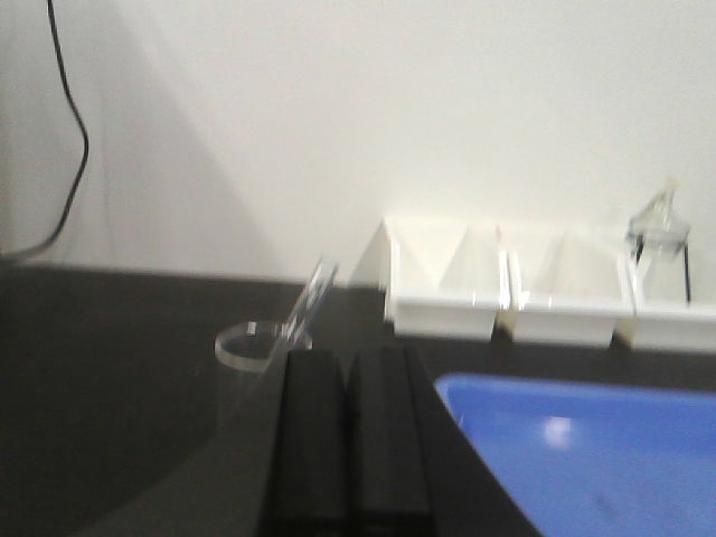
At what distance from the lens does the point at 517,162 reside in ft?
2.951

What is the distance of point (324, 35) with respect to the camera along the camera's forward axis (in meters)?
0.852

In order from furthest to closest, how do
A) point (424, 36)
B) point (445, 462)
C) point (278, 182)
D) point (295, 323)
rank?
point (278, 182) → point (424, 36) → point (295, 323) → point (445, 462)

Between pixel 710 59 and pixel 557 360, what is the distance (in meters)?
0.555

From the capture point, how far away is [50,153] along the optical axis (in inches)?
35.16

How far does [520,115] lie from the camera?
881 millimetres

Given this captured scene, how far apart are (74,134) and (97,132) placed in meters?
0.037

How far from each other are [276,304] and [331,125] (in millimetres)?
298

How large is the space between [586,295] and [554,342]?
0.383ft

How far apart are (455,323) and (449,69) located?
1.311 feet

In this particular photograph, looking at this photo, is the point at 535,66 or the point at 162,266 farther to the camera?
the point at 162,266

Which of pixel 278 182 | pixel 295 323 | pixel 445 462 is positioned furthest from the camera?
pixel 278 182

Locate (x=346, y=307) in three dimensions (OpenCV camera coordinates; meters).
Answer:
(0.002, 0.090, 0.825)

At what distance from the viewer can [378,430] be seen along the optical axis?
0.281ft

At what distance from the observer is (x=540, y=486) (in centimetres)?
44.4

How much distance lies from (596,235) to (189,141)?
68.4cm

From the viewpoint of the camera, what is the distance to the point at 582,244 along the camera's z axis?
2.789ft

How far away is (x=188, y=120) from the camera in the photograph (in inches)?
34.78

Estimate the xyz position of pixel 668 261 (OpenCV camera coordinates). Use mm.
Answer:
(475, 21, 821)

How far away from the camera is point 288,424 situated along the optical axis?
88 mm

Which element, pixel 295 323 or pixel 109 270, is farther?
pixel 109 270

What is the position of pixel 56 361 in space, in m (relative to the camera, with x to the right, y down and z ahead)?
(-0.312, 0.125, 0.605)
